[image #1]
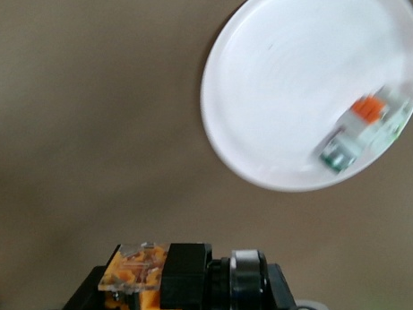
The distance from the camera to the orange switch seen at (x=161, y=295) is 13 cm.
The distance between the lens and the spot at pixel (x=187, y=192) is 34 cm.
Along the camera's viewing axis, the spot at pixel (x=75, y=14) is 26 cm out.
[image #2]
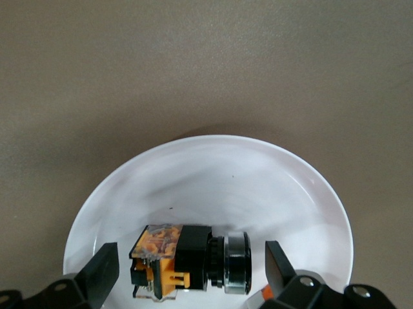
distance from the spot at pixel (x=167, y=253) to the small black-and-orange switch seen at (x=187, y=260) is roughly 1 cm
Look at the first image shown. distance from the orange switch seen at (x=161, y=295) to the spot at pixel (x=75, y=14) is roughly 22 cm
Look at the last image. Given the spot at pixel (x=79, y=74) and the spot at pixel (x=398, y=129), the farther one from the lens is the spot at pixel (x=398, y=129).
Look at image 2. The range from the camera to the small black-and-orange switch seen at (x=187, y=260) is 14 cm.
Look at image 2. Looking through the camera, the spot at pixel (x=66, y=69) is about 14 cm away.
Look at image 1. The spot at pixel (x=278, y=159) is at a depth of 32 cm.
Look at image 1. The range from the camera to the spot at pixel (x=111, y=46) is 27 cm.
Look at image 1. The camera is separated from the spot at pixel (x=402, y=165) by 34 cm.
